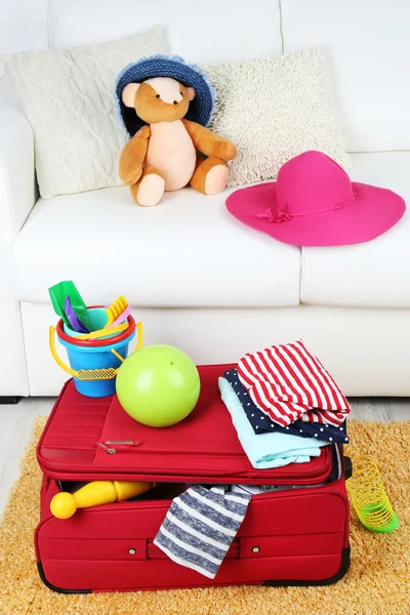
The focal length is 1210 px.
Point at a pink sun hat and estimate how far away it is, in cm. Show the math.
Position in the image: (317, 204)
Edge pixels: (227, 200), (403, 210)
Apparent size = sqrt((403 - 227)**2 + (210 - 200)**2) = 176 px
Real size ~ 43.0 cm
Depth = focal length * real size / apparent size = 1210 * 43.0 / 176 = 295.6 cm
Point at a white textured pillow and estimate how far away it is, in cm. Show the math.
Position in the image: (275, 112)
Edge pixels: (212, 129), (331, 94)
Apparent size = sqrt((331 - 212)**2 + (129 - 94)**2) = 124 px
Real size ~ 33.0 cm
Depth = focal length * real size / apparent size = 1210 * 33.0 / 124 = 322.0 cm
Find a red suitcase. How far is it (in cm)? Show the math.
Position in the image: (179, 457)
Edge pixels: (44, 482), (345, 525)
Apparent size = sqrt((345 - 44)**2 + (525 - 482)**2) = 304 px
Real size ~ 61.7 cm
Depth = focal length * real size / apparent size = 1210 * 61.7 / 304 = 245.6 cm
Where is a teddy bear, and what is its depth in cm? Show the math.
Position in the image: (169, 134)
Edge pixels: (154, 57), (180, 188)
Apparent size = sqrt((180 - 154)**2 + (188 - 57)**2) = 134 px
Real size ~ 34.3 cm
Depth = focal length * real size / apparent size = 1210 * 34.3 / 134 = 309.7 cm
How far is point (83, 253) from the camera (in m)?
2.88
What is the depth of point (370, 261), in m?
2.85
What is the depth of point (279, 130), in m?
3.18
